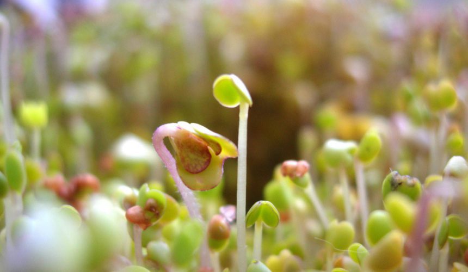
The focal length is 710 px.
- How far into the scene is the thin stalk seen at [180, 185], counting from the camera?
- approx. 0.111 meters
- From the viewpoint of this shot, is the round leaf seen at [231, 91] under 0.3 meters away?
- yes
